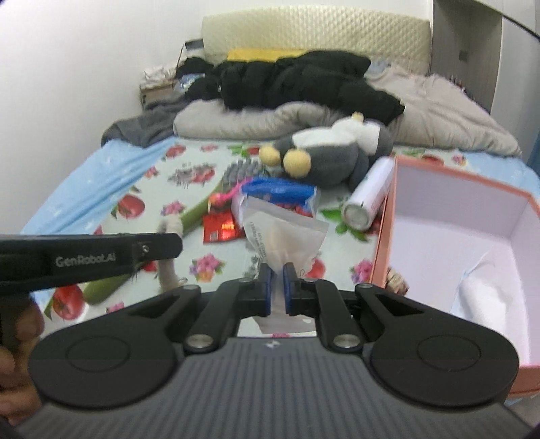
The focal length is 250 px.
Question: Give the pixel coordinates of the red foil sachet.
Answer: (x=219, y=228)

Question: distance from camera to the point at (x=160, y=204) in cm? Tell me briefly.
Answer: It's roughly 51.5 cm from the lens.

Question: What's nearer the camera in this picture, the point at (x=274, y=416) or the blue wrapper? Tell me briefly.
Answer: The point at (x=274, y=416) is closer to the camera.

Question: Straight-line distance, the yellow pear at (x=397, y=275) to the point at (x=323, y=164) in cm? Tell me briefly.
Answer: This image doesn't seem to have a yellow pear in it.

